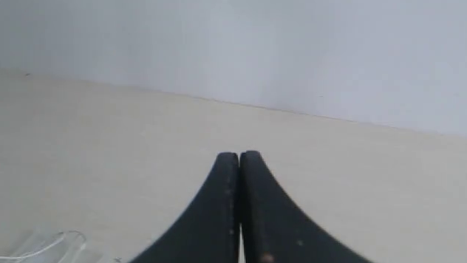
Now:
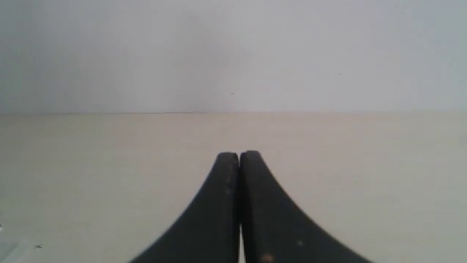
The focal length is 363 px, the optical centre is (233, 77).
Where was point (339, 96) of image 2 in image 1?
[456, 125]
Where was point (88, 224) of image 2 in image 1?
hidden
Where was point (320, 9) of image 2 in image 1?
[453, 25]
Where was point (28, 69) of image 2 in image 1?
[122, 47]
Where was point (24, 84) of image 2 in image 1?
[117, 60]
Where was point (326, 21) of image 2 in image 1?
[459, 40]
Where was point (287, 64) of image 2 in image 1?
[398, 81]
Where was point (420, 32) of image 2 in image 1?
out of view
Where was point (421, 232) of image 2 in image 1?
out of view
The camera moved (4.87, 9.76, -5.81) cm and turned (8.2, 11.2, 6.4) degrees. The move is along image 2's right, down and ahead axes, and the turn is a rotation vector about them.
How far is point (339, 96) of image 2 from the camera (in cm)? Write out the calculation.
Same point in image 1: (456, 125)
Lens distortion: small
Corrected for the turn = (456, 125) rotated by (-8.2, -11.2, -6.4) degrees = (378, 152)
Disparity in y = 152 - 96 = 56 px
Pixels from centre = 152 - 77 = 75 px
Depth = (focal length * move down - pixels from centre * move ahead) / disparity = (363 * 9.76 - 75 * (-5.81)) / 56 = (3542.88 - (-435.75)) / 56 = 3978.63 / 56 = 71.0 cm
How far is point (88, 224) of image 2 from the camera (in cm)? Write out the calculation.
Same point in image 1: hidden, so can't triangulate
Estimated depth ≈ 46.0 cm
